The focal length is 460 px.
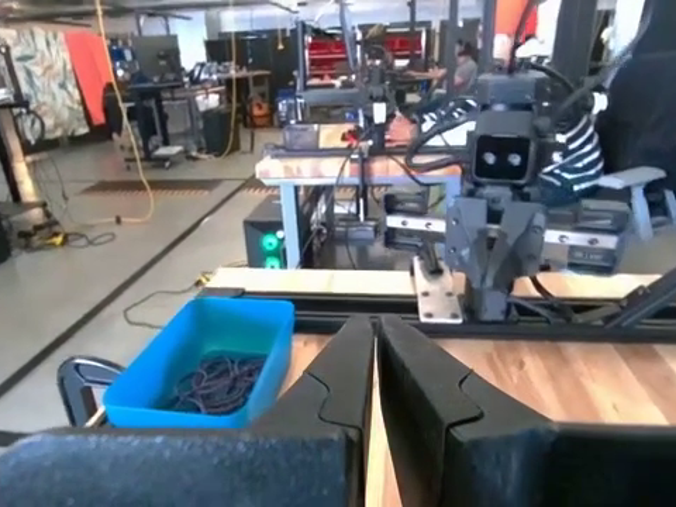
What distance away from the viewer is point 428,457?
6.7 cm

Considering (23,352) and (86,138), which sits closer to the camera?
(23,352)

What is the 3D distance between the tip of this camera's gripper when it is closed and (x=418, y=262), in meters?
0.590

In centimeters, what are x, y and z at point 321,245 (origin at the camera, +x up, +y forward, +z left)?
(4.2, 246.2, 8.7)

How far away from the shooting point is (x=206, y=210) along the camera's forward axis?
13.056 ft

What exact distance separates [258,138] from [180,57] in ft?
4.159

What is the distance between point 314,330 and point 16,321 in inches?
96.63

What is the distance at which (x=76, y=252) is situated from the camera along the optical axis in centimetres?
320.4

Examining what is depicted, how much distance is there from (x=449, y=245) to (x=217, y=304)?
288 mm

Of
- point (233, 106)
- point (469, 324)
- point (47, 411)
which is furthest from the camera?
point (233, 106)

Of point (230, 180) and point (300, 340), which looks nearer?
point (300, 340)

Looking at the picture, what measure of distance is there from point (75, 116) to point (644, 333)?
5.984 m

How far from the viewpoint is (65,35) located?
197.11 inches

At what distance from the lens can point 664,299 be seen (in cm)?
49.6

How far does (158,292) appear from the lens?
8.584 feet

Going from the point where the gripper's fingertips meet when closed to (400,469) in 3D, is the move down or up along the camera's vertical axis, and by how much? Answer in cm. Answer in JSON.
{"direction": "down", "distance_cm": 2.0}

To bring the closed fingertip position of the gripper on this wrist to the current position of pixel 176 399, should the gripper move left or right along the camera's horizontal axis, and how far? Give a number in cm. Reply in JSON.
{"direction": "left", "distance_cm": 17.2}

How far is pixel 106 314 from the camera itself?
2391mm

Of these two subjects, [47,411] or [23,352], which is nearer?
[47,411]

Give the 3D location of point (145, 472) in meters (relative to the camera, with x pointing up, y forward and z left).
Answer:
(-0.017, 0.035, 0.015)

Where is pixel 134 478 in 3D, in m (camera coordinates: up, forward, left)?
(-0.018, 0.035, 0.016)

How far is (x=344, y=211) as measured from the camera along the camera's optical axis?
9.227ft

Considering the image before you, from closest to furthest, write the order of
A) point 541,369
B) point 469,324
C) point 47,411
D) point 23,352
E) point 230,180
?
point 541,369 < point 469,324 < point 47,411 < point 23,352 < point 230,180

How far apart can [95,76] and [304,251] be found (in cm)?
476.8

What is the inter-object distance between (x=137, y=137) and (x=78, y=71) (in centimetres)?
92.8

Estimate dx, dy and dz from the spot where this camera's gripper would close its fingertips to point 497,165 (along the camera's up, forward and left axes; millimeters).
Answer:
(88, 241, -113)

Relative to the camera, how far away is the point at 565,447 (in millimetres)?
35
